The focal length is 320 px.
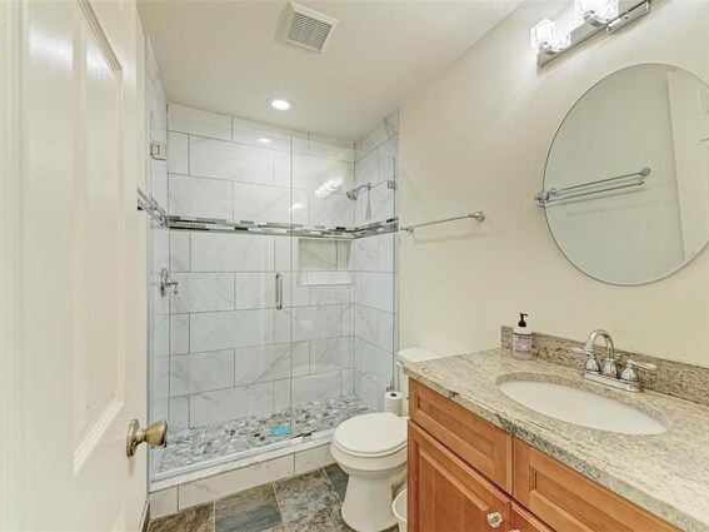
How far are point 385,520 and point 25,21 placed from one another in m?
2.03

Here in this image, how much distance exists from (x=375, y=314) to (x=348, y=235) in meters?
0.80

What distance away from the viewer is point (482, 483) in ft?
2.91

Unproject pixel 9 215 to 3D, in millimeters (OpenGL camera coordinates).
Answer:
(-299, 44, -293)

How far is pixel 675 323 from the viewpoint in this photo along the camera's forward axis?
929mm

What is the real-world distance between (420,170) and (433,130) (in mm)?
245

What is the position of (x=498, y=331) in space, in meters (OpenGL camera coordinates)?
(0.68, -0.30, -1.48)

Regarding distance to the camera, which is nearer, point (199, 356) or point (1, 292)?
point (1, 292)

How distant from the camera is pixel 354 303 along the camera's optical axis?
3000mm

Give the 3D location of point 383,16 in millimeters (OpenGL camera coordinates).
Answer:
(138, 1149, -1484)

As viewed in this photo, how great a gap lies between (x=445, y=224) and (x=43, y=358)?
1.75 meters

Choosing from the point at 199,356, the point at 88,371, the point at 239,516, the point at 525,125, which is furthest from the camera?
the point at 199,356

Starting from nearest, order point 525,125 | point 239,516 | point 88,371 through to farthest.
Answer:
point 88,371, point 525,125, point 239,516

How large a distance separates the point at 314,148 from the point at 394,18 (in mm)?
1457

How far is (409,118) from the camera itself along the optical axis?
217 centimetres

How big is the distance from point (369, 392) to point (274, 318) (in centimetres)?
102

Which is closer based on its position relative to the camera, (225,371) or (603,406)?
(603,406)

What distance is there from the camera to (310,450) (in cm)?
209

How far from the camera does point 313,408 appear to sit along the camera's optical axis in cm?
276

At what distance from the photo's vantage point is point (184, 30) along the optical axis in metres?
1.62

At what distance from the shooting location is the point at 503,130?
1.49 m

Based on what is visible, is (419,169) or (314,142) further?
(314,142)

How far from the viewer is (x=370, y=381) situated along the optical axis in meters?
2.70
